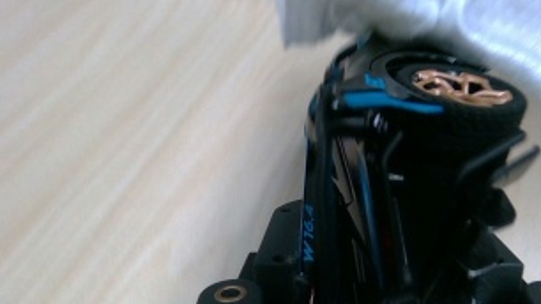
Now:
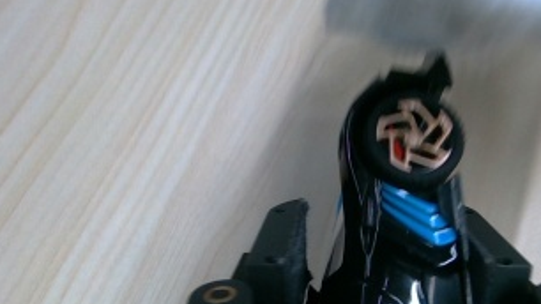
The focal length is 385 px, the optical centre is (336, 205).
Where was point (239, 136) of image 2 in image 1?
[206, 124]
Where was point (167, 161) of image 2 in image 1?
[145, 140]
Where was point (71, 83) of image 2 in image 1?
[78, 88]
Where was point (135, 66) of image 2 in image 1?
[130, 77]
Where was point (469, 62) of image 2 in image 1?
hidden
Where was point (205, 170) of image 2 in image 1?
[176, 146]
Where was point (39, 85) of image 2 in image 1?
[52, 89]
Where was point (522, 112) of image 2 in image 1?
hidden
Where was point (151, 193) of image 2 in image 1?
[129, 162]
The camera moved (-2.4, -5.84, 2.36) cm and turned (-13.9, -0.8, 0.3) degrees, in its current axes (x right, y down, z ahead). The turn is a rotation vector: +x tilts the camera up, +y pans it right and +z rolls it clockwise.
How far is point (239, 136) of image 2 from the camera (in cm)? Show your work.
In image 1: (206, 124)
Lens distortion: small
Without the rotation = (206, 124) rotated by (13.9, 0.8, -0.3) degrees = (200, 20)
Parallax in y = 20 - 136 = -116 px
Pixels from centre = 20 - 205 = -185 px
Depth = (focal length * move down - pixels from centre * move ahead) / parallax = (385 * (-5.84) - (-185) * 2.36) / (-116) = (-2248.4 - (-436.6)) / (-116) = -1811.8 / (-116) = 15.6 cm
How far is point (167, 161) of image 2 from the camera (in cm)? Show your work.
In image 1: (145, 140)
Lens distortion: small
Without the rotation = (145, 140) rotated by (13.9, 0.8, -0.3) degrees = (137, 40)
Parallax in y = 40 - 161 = -121 px
Pixels from centre = 40 - 205 = -165 px
Depth = (focal length * move down - pixels from centre * move ahead) / parallax = (385 * (-5.84) - (-165) * 2.36) / (-121) = (-2248.4 - (-389.4)) / (-121) = -1859 / (-121) = 15.4 cm
